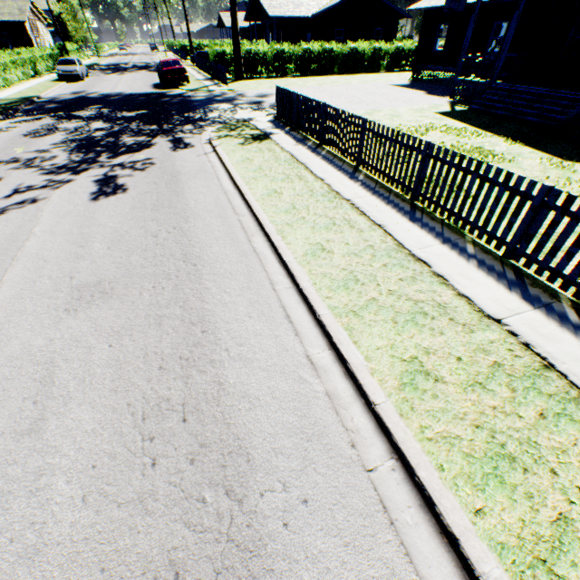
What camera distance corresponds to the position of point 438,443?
2662mm

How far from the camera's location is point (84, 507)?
7.89 feet

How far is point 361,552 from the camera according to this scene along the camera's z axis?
2191 mm

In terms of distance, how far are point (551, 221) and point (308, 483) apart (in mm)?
4801

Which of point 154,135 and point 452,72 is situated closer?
point 154,135

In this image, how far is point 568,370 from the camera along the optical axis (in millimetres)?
3240

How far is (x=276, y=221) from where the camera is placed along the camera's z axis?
5.89 metres

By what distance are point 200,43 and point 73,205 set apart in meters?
62.5

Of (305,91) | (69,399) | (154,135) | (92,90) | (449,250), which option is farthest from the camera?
(92,90)

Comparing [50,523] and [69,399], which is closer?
[50,523]

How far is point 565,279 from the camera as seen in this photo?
4.20 meters

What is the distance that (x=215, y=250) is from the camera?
5.30 meters

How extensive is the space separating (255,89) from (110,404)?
80.6ft

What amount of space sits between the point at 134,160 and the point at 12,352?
298 inches

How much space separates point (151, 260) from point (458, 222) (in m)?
5.81

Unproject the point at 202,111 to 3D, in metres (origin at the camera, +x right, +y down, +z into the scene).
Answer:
(-4.58, -9.36, 15.17)

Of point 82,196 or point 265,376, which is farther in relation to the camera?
point 82,196

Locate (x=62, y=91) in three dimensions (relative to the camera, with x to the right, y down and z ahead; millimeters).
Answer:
(-17038, -14930, 21766)

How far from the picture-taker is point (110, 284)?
15.0 feet

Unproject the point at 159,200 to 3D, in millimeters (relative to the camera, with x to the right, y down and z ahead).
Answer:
(-3109, -2134, 6934)

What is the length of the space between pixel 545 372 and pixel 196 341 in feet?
13.4

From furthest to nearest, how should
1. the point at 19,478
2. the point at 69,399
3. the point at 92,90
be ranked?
the point at 92,90 > the point at 69,399 > the point at 19,478

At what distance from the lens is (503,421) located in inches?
110
